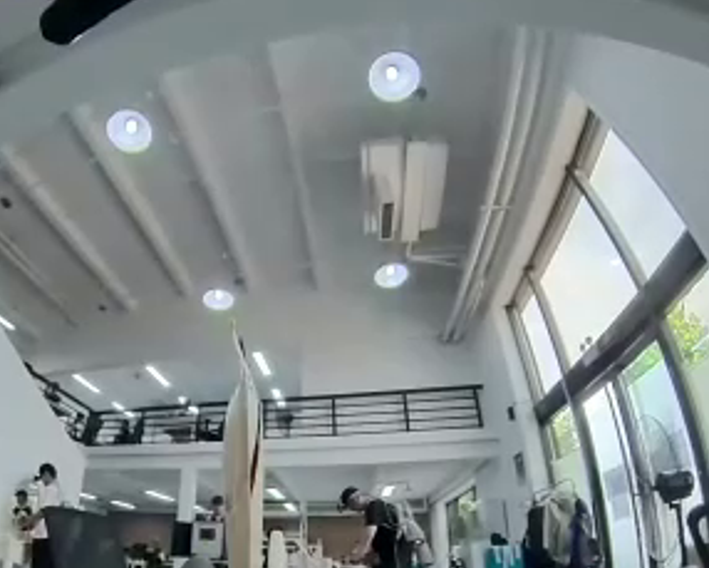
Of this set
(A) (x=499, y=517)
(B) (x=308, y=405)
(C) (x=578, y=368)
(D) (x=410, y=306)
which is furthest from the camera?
(D) (x=410, y=306)

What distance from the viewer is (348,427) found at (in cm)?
600.3

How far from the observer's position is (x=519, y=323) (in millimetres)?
5851

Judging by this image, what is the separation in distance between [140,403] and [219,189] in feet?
15.200

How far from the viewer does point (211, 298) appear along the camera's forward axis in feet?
19.496

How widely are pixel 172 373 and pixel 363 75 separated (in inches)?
238.00

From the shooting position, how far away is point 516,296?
5.922 metres

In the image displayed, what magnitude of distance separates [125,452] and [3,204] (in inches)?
198.57

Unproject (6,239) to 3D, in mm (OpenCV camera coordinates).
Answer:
(-5938, -1294, 5081)

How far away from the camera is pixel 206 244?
6660 millimetres

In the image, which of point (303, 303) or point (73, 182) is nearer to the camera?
point (73, 182)

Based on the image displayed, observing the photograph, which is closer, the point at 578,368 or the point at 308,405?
the point at 578,368

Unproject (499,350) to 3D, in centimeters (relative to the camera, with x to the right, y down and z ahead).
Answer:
(223.6, 92.4, 581.4)

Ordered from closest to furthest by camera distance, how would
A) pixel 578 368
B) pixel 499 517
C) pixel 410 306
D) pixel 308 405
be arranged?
pixel 578 368, pixel 499 517, pixel 308 405, pixel 410 306

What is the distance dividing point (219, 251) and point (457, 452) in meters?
5.415

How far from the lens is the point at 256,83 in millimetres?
4822

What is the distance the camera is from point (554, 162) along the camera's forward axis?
424.1 centimetres

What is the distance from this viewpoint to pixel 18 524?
220.1 cm

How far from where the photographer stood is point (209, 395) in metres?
6.736

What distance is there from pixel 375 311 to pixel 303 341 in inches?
57.62

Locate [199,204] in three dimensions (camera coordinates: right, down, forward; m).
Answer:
(-2.465, -1.417, 6.067)

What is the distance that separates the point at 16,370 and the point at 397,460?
558.7cm
